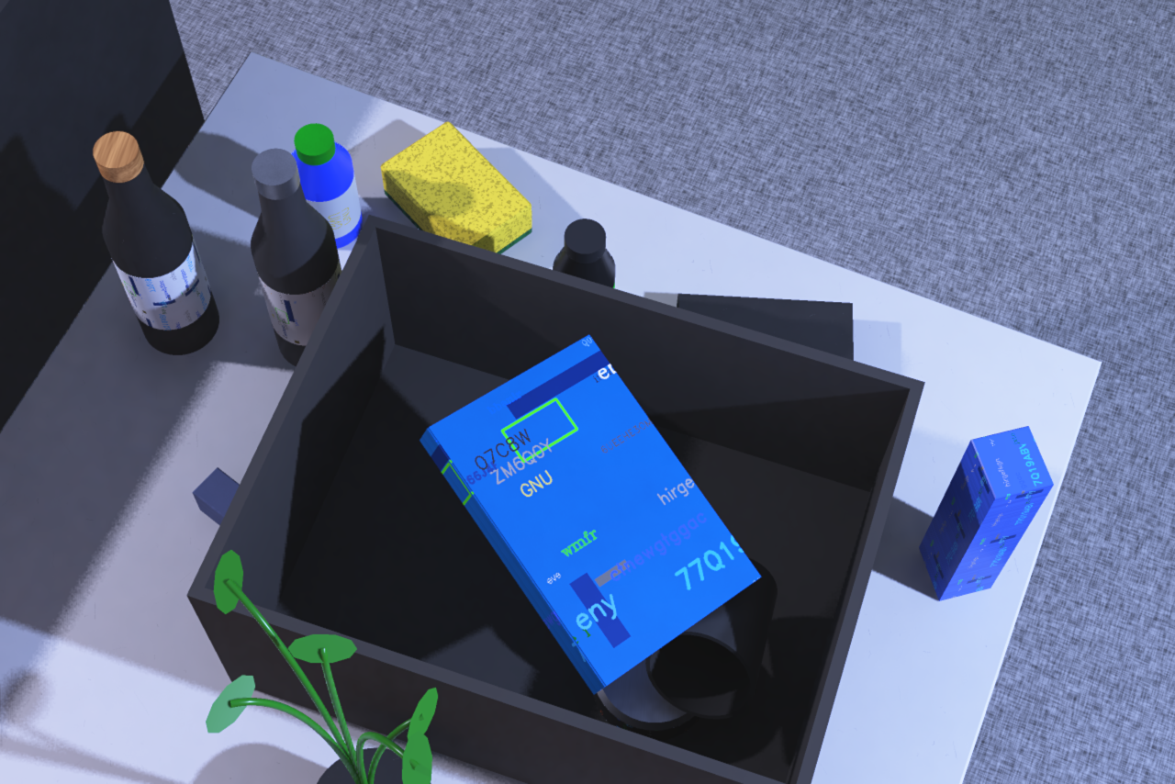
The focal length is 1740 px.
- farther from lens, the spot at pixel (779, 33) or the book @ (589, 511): the spot at pixel (779, 33)
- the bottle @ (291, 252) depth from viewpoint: 1.2m
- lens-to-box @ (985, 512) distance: 1.1m
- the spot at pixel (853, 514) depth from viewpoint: 1.3m
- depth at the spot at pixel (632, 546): 1.1m
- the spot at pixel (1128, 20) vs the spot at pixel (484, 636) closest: the spot at pixel (484, 636)
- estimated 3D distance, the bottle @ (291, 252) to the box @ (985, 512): 0.5m
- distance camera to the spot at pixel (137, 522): 1.3m
